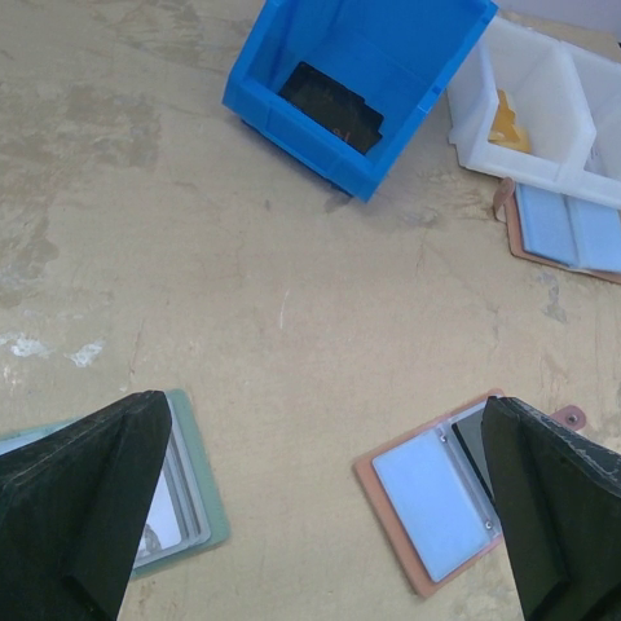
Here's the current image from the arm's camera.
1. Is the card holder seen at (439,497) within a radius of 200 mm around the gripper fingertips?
No.
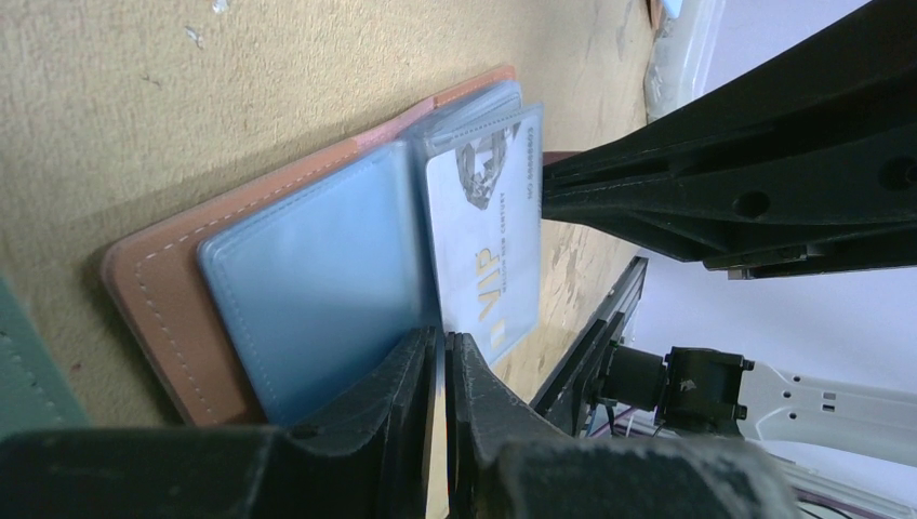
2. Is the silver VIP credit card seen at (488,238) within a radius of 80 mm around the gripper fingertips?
Yes.
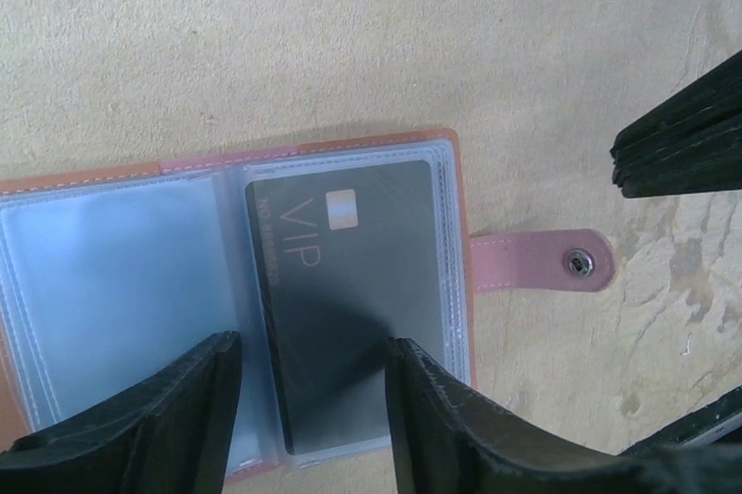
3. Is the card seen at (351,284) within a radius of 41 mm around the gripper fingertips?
Yes.
